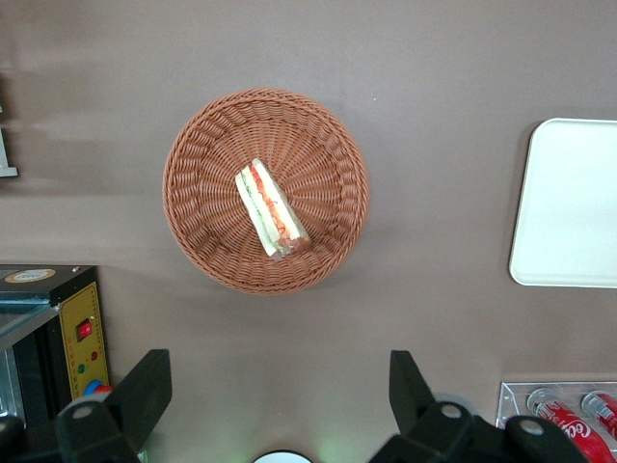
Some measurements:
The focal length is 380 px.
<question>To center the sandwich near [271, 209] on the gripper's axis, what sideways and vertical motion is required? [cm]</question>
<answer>left by 3.8, up by 3.2</answer>
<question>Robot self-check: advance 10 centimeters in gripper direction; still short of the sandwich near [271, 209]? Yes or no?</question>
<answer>Yes.</answer>
